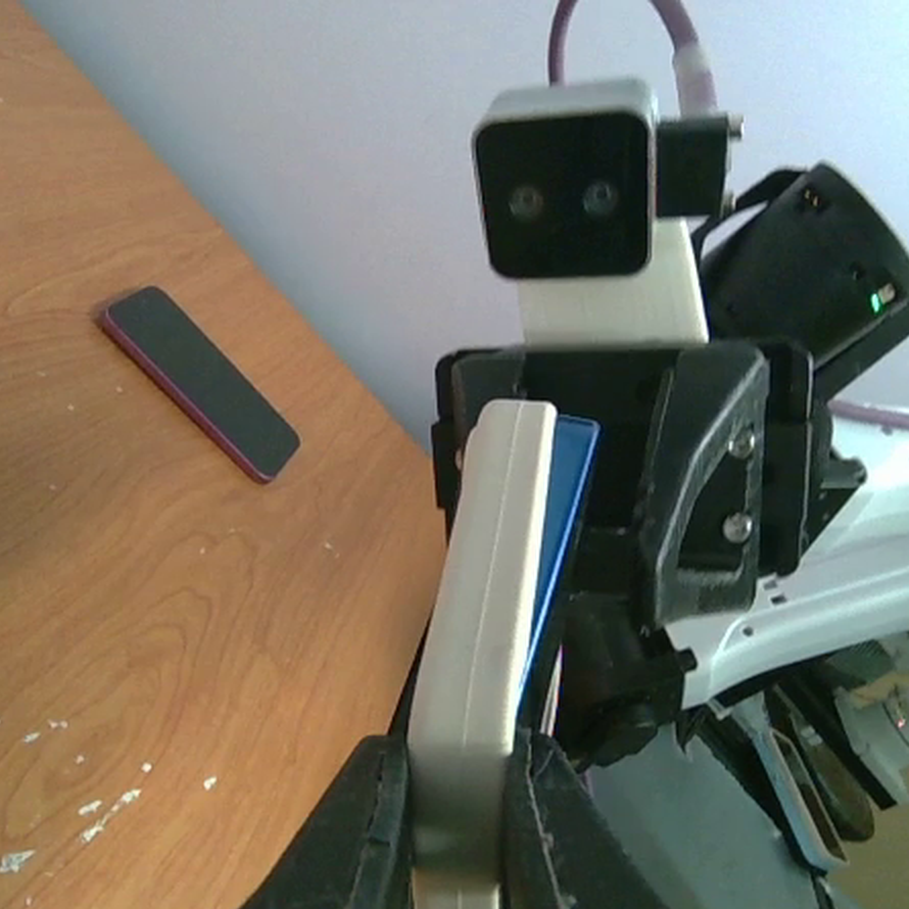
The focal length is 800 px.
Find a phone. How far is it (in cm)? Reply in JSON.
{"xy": [148, 325], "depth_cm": 50.9}
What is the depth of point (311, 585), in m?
0.503
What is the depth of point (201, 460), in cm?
48.8
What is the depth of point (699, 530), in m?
0.195
